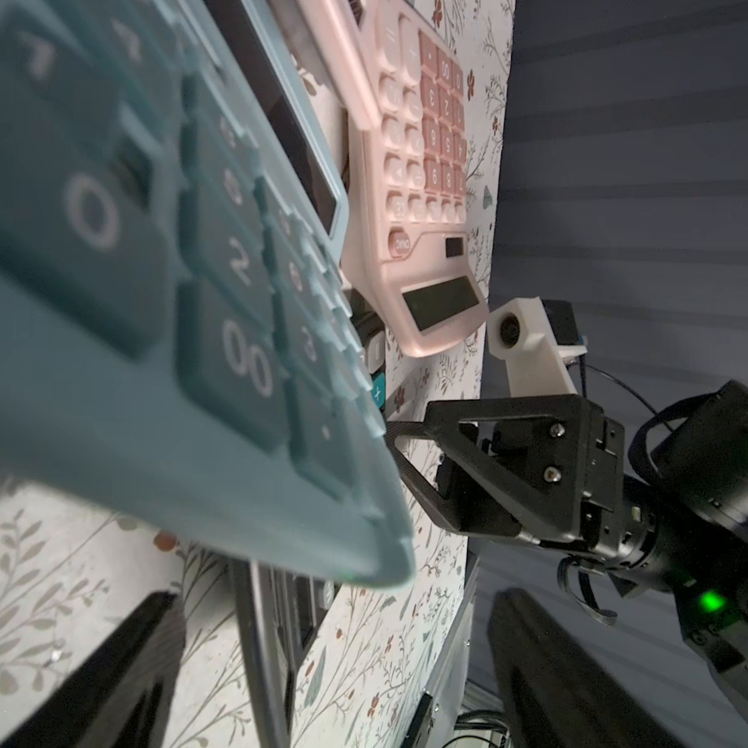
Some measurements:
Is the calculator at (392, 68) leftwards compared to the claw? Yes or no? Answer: no
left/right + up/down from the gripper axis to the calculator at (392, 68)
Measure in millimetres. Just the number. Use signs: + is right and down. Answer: 25, -115
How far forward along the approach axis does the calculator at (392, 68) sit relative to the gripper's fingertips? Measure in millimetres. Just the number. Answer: 146
